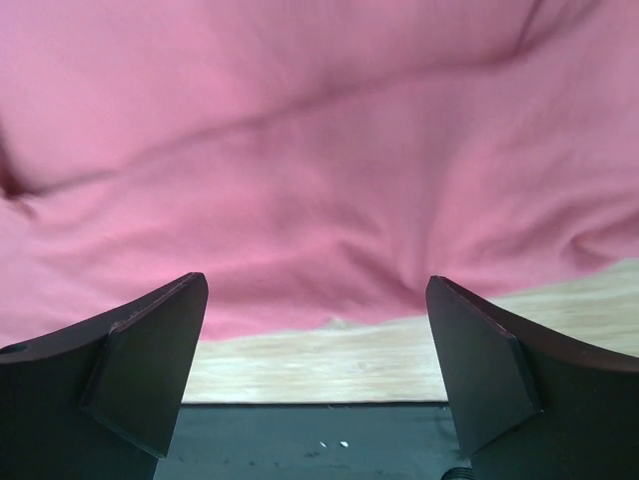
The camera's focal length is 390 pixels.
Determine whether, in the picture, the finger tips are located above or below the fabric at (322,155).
Below.
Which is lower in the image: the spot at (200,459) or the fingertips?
The spot at (200,459).
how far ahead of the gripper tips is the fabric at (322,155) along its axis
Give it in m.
0.081m.
